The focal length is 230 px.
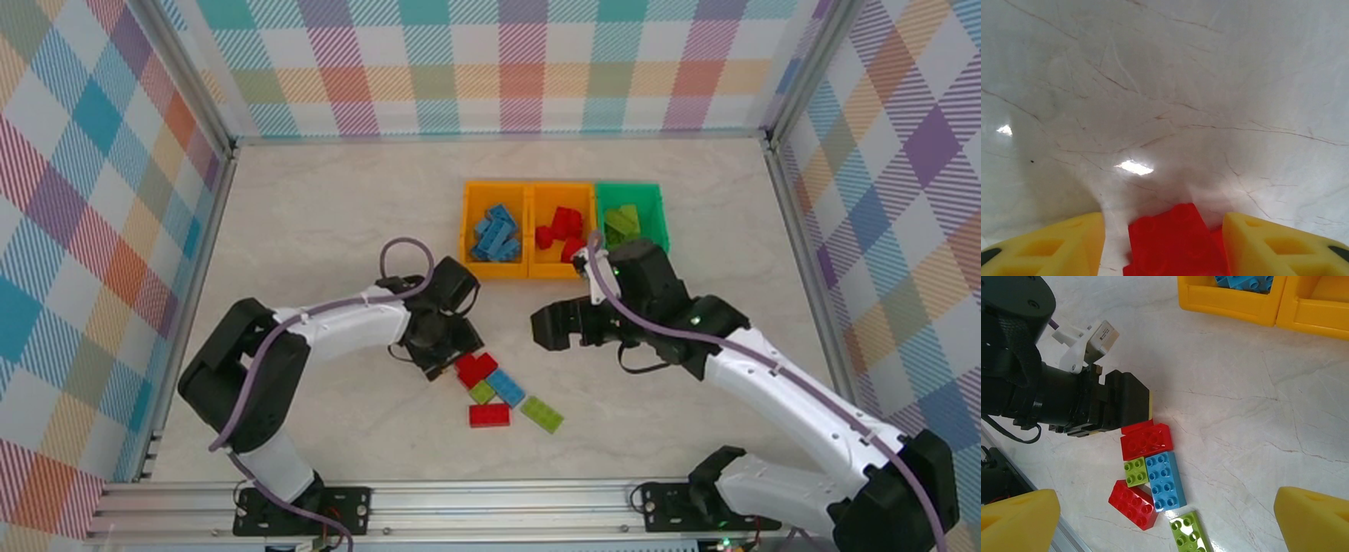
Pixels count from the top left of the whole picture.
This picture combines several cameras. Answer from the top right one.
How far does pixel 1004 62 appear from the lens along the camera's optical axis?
60mm

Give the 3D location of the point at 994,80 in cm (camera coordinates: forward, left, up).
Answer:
(6.2, 4.6, 1.6)

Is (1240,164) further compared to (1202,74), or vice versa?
(1240,164)

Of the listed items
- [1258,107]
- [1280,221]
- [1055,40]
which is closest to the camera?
[1055,40]

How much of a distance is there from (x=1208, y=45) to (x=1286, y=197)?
3.71 inches

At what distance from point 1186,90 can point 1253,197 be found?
0.229 feet

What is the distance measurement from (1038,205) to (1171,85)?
65 mm

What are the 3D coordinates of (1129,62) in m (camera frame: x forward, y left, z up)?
(0.069, 0.010, 0.023)

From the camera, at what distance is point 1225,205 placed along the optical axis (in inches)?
4.36

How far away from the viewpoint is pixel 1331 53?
87 mm

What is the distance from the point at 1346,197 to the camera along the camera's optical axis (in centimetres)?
13.7

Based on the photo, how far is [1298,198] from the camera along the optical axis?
12.5 cm

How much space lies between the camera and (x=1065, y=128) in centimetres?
7.3

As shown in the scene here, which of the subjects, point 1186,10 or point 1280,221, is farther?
point 1280,221

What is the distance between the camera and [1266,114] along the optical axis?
0.092 meters

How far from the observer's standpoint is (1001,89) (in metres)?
0.063
